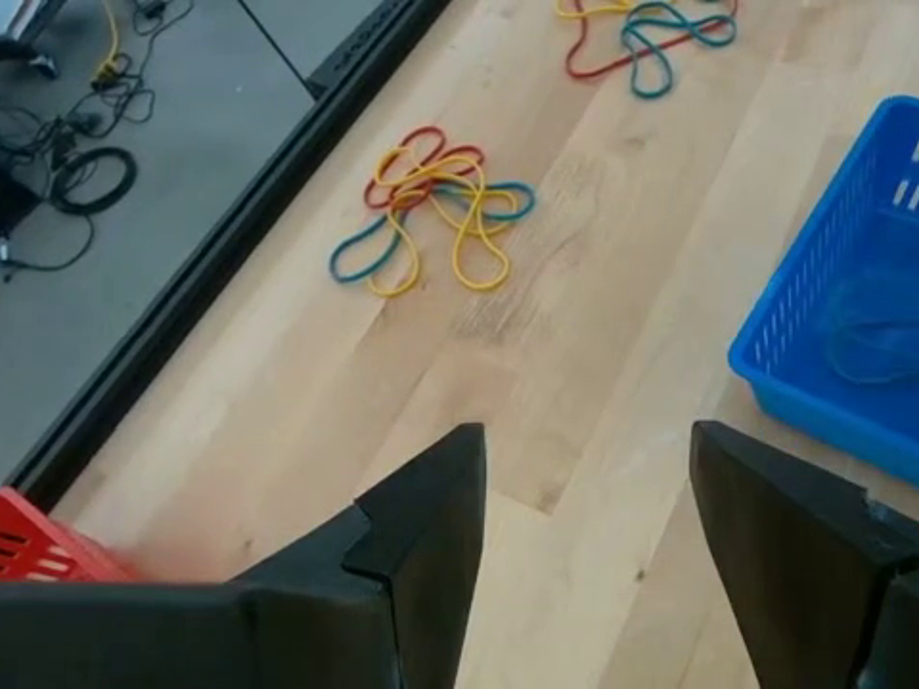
### How far should I advance the hand so its fingertips are level with the blue basket @ (908, 247)? In millimeters, please. Leave out the unit.
192

### How far should the hand move laterally to line up with the blue basket @ (908, 247)? In millimeters, please. Leave out the unit. Positive means right.
+168

### how far to strafe and how far to raise or lower to aim at the red basket @ (14, 546)
In millimeters, please. Leave out the unit. Use signs: + is right and up.
(-250, -128)

### Quick check: fingertips to the red basket @ (14, 546), along the approach axis, how far? In millimeters, please. Leave out the unit.
140

